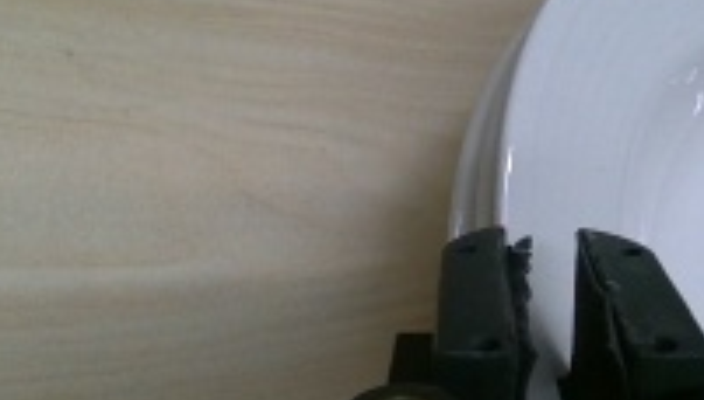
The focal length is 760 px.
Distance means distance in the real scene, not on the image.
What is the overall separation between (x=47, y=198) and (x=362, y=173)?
0.062 metres

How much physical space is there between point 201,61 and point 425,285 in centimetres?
6.7

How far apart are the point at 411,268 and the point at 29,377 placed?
74 millimetres

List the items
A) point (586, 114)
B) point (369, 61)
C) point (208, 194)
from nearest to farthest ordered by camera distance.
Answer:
point (586, 114) < point (208, 194) < point (369, 61)

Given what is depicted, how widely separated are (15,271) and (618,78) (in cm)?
11.6

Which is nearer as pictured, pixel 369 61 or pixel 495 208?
pixel 495 208

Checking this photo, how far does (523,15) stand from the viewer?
213 mm

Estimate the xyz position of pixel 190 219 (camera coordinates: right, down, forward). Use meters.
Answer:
(-0.030, 0.004, 0.155)

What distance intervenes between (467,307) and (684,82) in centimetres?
10.8

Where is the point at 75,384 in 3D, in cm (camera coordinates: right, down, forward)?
(-4.6, 3.1, 13.5)

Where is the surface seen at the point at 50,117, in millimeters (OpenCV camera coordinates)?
(-55, -15, 155)

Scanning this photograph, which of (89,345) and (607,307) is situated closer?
(607,307)

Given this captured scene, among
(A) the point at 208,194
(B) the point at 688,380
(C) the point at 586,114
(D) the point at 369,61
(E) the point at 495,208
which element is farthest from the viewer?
(D) the point at 369,61

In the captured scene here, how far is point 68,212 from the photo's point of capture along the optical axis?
0.486 feet

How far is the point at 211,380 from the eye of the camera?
0.142 m

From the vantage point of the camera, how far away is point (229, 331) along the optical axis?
14.7 cm

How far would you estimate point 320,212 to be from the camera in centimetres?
16.4

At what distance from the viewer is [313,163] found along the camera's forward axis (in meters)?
0.169

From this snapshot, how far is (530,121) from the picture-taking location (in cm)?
12.6

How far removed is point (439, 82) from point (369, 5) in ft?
0.084

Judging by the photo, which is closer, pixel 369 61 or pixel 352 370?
pixel 352 370

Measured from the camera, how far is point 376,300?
0.160m

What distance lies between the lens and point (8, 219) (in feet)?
0.473
